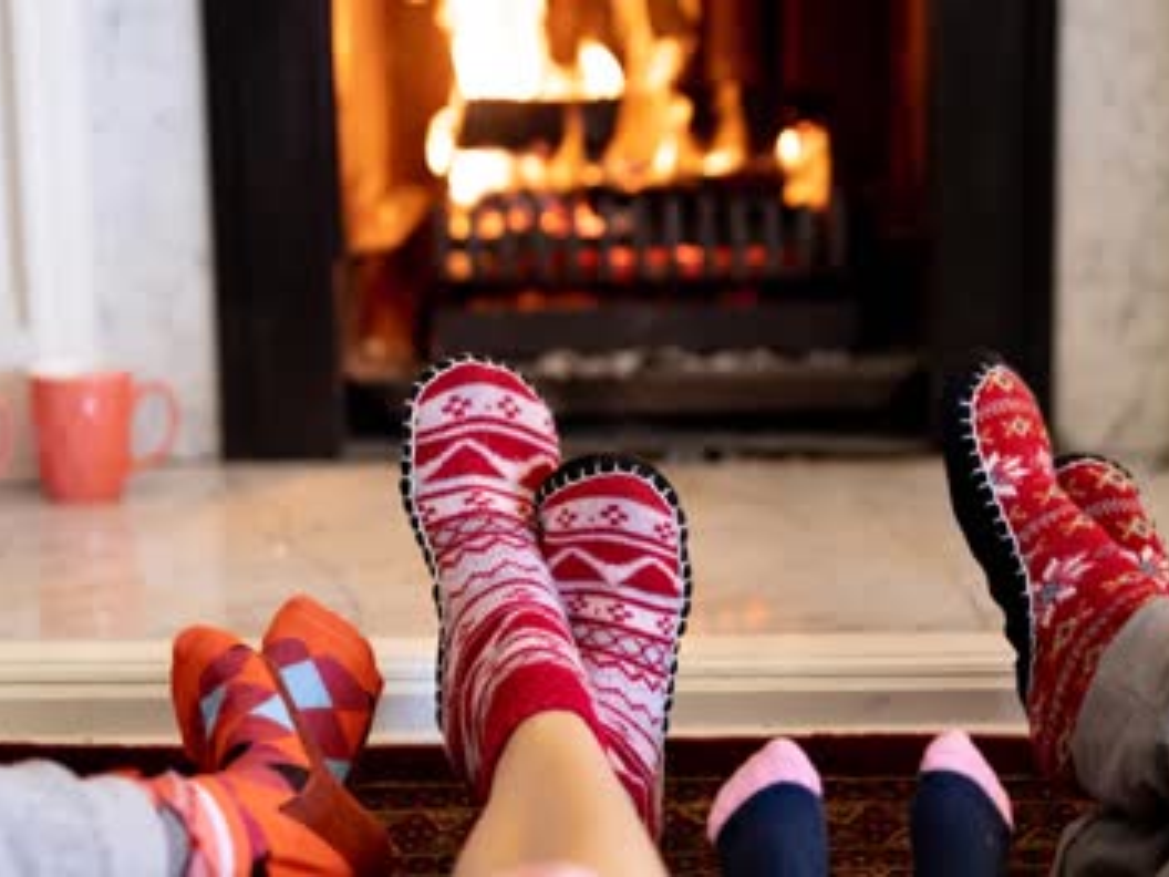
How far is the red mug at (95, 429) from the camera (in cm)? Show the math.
Endpoints: (32, 425), (178, 425)
Actual size: about 14.0 cm
Size in the image = 178 - 32 = 146 px
Focal length: about 2000 px
Distance from the camera = focal length * actual size / size in the image = 2000 * 14.0 / 146 = 191.8 cm
